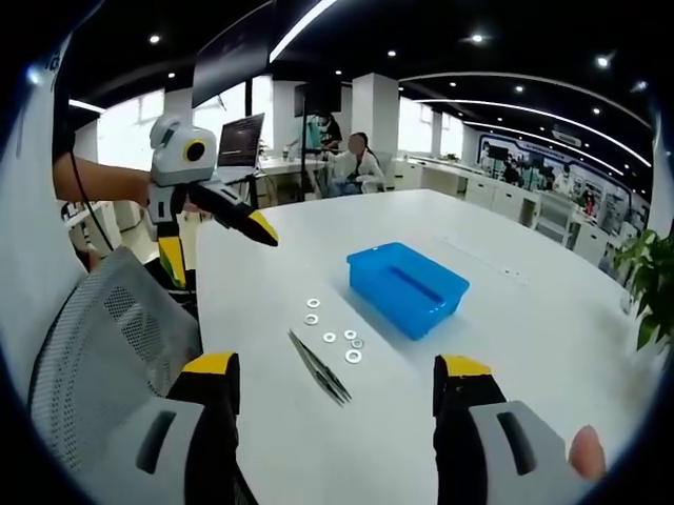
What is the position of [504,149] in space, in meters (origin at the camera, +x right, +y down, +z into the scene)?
(3.552, -2.300, 3.347)

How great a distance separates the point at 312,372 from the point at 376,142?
439.7cm

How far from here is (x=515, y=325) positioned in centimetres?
27.2

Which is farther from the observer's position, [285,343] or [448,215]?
[448,215]

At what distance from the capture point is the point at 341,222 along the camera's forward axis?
0.637 m

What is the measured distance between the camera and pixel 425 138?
4.844 metres

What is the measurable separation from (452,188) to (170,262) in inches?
145.27

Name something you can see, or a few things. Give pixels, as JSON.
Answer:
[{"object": "grey mesh chair", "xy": [100, 337]}]

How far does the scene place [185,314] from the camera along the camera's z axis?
263mm

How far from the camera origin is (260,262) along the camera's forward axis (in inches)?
16.98

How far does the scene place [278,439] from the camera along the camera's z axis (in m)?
0.151

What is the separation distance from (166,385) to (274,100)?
4.634 m

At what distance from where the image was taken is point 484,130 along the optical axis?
466.1 centimetres

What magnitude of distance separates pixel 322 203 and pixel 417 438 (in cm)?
76.8

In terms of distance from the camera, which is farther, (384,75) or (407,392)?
(384,75)

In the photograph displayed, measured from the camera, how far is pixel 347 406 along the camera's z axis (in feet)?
0.622

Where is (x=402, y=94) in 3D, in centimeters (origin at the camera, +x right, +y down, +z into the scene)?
(155.0, -394.1, 414.6)

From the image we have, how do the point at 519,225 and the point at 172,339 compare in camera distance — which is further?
the point at 519,225
